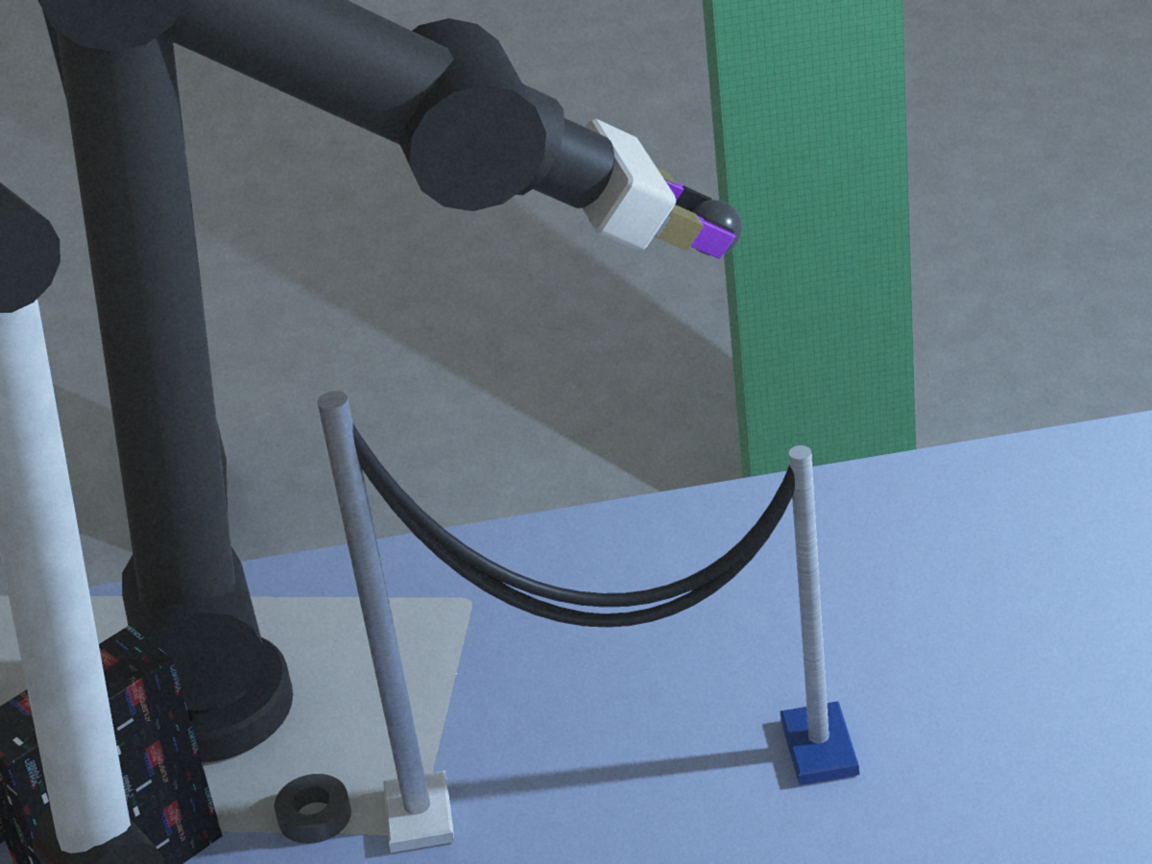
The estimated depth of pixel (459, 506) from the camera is 12.1 ft.
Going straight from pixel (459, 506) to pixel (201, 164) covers 4.0 ft.
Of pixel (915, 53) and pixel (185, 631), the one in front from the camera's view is pixel (185, 631).
